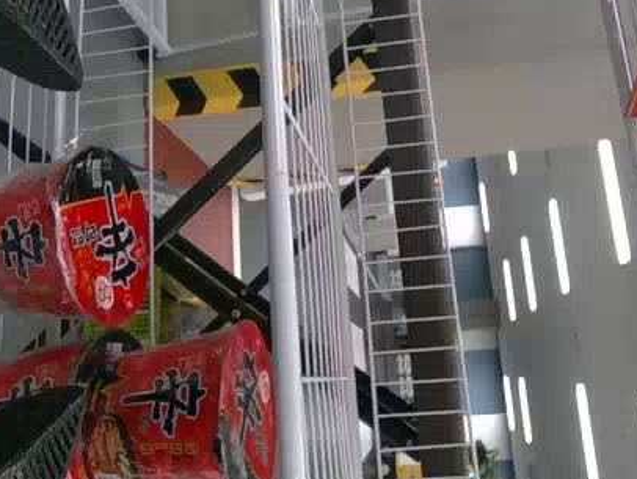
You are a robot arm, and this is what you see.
* **depth at pixel [538, 123]:** 2.04 m
* **pixel [242, 46] z-depth:** 1.77 m
* **pixel [179, 30] depth from viewpoint:** 1.83 m
* **pixel [427, 10] camera range:** 1.68 m
* **pixel [242, 46] / pixel [538, 123] distance:** 1.00 m
